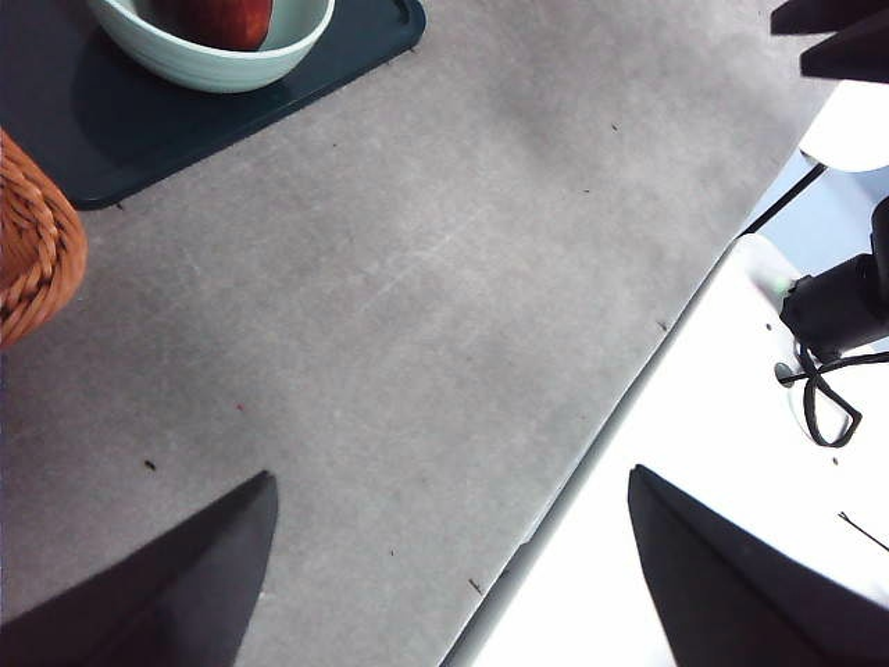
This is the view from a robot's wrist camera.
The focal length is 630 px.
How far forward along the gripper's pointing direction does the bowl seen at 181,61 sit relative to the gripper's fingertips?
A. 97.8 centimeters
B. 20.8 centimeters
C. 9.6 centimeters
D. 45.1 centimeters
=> B
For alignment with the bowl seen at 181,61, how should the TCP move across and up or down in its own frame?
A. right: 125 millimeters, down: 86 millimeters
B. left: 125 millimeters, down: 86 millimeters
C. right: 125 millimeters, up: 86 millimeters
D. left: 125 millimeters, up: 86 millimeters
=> D
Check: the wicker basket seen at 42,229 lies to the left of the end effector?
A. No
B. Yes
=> B
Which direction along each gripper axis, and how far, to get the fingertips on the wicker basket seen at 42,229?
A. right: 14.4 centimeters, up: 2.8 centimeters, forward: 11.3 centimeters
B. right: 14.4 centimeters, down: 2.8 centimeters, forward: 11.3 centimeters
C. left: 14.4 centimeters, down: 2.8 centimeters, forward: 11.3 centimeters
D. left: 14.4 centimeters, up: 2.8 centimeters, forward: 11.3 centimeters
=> D
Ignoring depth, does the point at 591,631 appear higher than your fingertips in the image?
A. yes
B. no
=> B
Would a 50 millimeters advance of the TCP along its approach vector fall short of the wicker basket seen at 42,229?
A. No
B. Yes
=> B
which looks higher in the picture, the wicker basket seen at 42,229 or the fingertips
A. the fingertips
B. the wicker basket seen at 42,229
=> B
